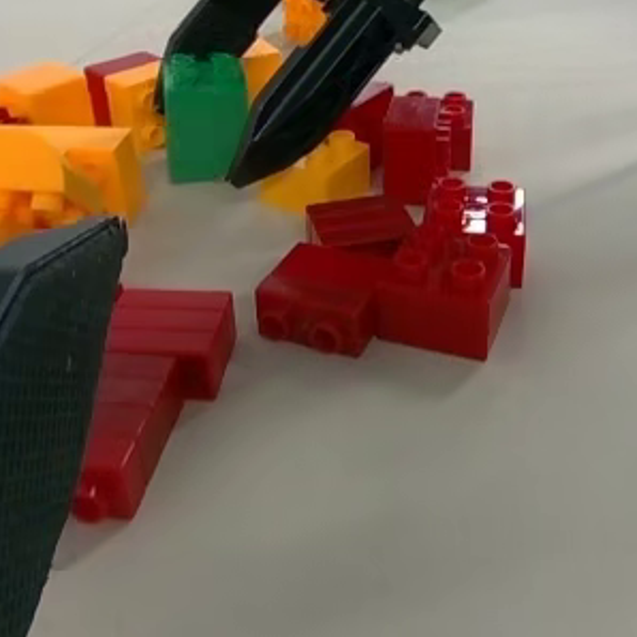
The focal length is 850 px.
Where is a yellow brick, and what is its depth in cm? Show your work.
Pixel: (334, 174)
Edges: (264, 184), (368, 159)
Apparent span = √((368 − 264)² + (184 − 159)²) = 107 px
Real span ≈ 3.8 cm
Distance = focal length × real span ÷ apparent span = 850 × 3.8 ÷ 107 = 30.2 cm
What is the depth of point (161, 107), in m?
0.336
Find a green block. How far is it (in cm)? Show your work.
Pixel: (206, 88)
Edges: (205, 60), (205, 180)
Apparent span = 180 − 60 = 120 px
Real span ≈ 4.6 cm
Distance = focal length × real span ÷ apparent span = 850 × 4.6 ÷ 120 = 32.6 cm
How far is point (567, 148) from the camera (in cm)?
36.3
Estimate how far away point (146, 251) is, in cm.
28.4
